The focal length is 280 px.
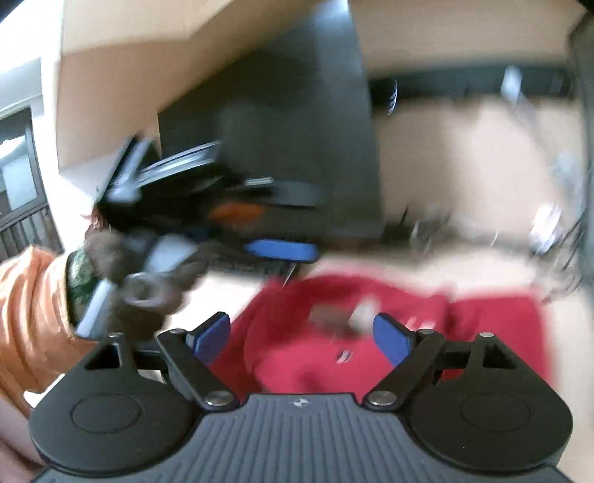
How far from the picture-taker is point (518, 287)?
0.344m

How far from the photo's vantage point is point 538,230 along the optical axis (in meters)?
0.396

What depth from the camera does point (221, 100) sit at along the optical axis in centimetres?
57.8

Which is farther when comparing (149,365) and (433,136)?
(433,136)

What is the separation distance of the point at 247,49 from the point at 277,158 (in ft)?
0.899

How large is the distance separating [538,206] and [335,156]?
1.407 ft

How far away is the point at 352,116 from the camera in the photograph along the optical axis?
411 millimetres

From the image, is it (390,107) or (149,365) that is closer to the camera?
(149,365)

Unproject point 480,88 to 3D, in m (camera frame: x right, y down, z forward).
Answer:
(0.332, -0.315, 0.368)

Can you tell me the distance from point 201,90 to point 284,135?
1.099 feet

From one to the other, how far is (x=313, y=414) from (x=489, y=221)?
0.602 meters

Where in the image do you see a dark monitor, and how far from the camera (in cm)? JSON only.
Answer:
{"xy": [297, 130], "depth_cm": 48.7}

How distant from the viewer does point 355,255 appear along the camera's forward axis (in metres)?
0.582

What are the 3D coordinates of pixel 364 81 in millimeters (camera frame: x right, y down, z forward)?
(97, -281, 371)

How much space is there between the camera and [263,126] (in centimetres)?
53.3

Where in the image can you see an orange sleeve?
[30,304]

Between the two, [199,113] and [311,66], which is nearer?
[311,66]

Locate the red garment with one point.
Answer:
[371,334]

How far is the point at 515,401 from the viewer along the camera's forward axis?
4.6cm

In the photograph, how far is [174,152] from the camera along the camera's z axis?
0.780m
